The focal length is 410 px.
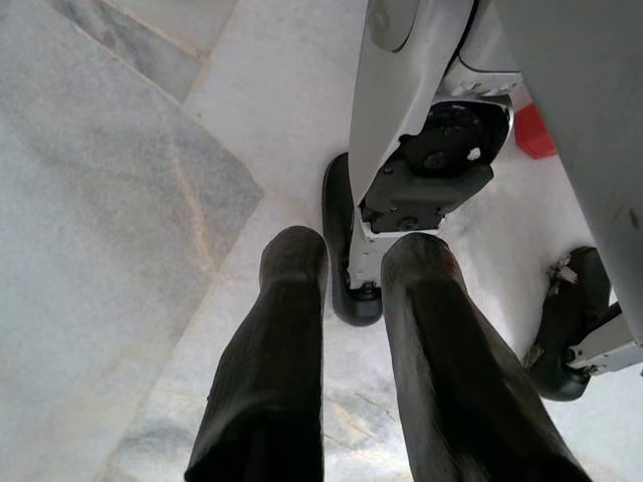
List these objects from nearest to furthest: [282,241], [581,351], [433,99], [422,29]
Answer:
[282,241], [422,29], [433,99], [581,351]

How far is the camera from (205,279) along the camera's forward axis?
19.21 inches

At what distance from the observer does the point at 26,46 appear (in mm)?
459

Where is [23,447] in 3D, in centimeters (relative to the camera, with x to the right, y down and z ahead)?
(-34.6, 23.7, 46.1)

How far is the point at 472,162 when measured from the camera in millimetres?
214

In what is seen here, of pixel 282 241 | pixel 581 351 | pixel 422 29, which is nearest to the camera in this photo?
pixel 282 241

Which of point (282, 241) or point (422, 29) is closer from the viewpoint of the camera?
point (282, 241)

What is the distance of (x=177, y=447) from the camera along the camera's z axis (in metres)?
0.487

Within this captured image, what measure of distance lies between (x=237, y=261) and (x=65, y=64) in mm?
300

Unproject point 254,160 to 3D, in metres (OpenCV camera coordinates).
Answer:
(-0.086, -0.095, 0.487)

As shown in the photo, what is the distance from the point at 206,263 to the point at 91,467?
0.273 meters

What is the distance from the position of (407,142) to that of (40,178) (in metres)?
0.457

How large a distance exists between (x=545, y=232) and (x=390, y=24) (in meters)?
0.462

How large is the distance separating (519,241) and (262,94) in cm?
37.3

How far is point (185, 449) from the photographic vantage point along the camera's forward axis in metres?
0.488

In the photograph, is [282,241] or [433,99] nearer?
[282,241]

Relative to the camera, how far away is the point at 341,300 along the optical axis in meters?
0.476

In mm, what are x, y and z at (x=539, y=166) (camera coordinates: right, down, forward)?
(275, -96, 527)

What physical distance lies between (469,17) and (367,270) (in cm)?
27.3

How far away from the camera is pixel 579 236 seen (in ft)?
1.768

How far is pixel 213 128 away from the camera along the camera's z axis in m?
0.481

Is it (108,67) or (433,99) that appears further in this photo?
(108,67)

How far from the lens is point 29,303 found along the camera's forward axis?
0.464 metres
